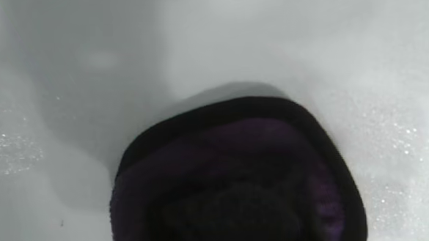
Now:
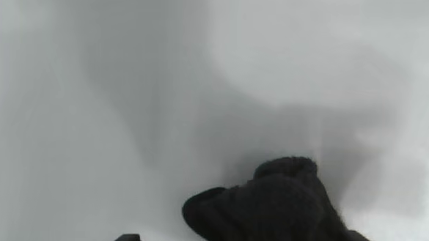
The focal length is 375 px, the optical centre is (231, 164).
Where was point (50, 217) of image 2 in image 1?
out of view
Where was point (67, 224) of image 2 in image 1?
out of view
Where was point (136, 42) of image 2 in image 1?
out of view
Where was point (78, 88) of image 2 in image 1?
out of view
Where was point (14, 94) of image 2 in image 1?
out of view
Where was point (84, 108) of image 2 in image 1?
out of view
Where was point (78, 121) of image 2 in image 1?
out of view
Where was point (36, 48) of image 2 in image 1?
out of view
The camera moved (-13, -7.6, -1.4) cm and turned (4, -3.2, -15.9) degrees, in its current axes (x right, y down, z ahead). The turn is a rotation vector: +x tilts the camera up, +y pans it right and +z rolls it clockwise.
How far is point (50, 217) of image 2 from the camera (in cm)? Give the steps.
Match in image 1: out of view, so can't triangulate
Depth ≈ 19.0 cm
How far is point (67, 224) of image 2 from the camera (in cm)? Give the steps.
Match in image 1: out of view, so can't triangulate
Depth ≈ 18.9 cm
